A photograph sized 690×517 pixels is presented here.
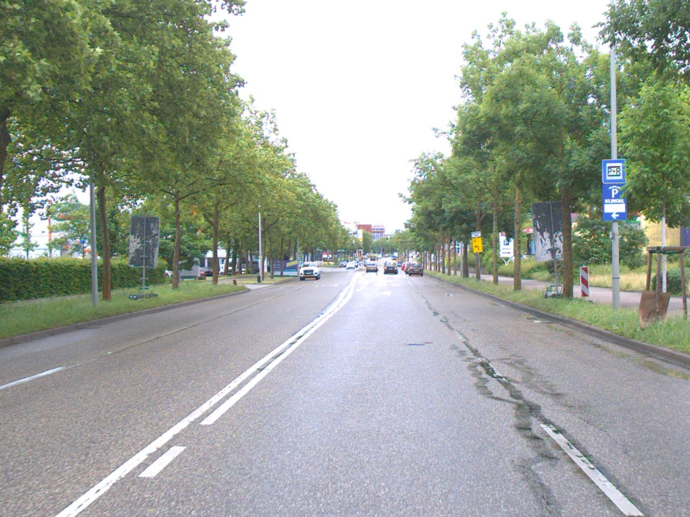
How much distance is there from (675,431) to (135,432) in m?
4.99

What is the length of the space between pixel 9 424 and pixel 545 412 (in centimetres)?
540

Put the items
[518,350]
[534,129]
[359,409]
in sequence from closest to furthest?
[359,409], [518,350], [534,129]

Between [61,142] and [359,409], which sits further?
[61,142]

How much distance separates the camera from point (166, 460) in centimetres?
658

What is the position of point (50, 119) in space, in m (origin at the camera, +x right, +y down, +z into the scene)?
(-9.04, -4.10, 26.68)

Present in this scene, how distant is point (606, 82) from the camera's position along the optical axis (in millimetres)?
24102

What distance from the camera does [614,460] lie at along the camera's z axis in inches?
257

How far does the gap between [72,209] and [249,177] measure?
2776 centimetres

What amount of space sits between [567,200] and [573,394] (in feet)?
58.4

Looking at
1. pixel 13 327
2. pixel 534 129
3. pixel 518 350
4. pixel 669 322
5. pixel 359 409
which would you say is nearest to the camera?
pixel 359 409

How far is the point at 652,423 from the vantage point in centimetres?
796

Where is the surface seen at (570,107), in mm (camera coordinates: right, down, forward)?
(6878, -4399, 25179)

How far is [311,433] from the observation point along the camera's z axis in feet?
25.1

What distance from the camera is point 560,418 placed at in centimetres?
841

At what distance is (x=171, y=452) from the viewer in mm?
6864

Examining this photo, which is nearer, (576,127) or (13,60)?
(13,60)

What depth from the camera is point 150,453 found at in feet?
22.5

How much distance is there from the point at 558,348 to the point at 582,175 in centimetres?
1077

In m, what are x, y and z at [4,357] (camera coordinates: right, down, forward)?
(-6.37, 1.78, 16.30)

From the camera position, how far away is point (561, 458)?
21.3ft

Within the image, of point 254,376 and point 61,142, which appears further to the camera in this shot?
point 61,142

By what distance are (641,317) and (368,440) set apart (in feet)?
37.7
